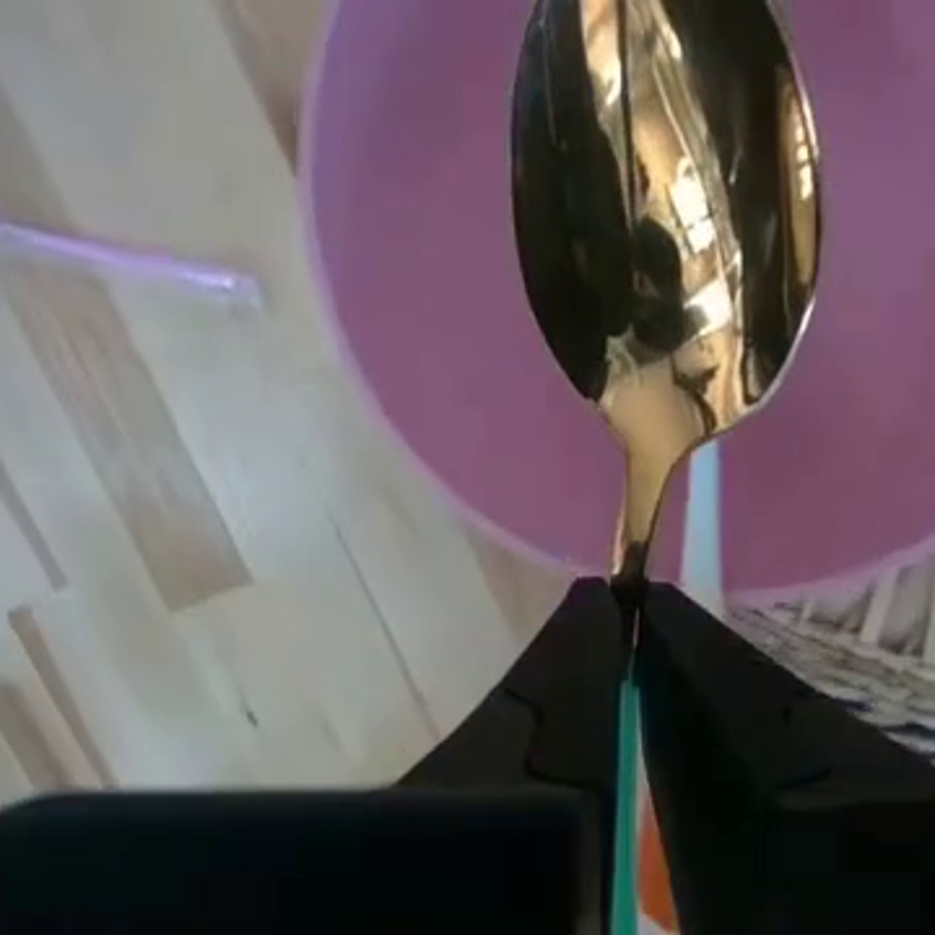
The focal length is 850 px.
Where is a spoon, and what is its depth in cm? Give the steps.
Pixel: (663, 133)
Edge pixels: (536, 319), (806, 319)
Apparent span = 806 - 536 = 270 px
Physical span: about 3.2 cm
Depth = focal length * physical span / apparent span = 850 * 3.2 / 270 = 10.1 cm
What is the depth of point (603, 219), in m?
0.097
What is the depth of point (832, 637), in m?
0.228
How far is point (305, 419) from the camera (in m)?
0.274
